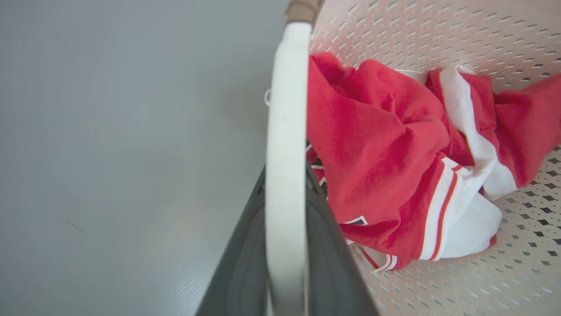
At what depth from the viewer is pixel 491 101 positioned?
0.644 ft

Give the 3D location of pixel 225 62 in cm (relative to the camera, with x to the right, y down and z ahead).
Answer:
(-5.9, -9.5, 23.1)

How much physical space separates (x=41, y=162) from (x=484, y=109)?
1.466ft

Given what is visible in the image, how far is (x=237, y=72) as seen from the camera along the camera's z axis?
23.3 centimetres

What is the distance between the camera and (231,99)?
23.1cm

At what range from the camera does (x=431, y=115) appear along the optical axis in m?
0.16

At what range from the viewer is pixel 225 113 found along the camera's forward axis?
0.23 m

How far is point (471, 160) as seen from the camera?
0.18 m

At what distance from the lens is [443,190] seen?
0.519 ft

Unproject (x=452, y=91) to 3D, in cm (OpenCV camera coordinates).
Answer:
(16.0, -5.5, 19.2)

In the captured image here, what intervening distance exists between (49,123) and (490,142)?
42.5 centimetres

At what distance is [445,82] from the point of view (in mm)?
196

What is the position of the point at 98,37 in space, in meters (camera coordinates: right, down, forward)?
(-0.189, -0.118, 0.214)

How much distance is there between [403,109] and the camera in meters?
0.15
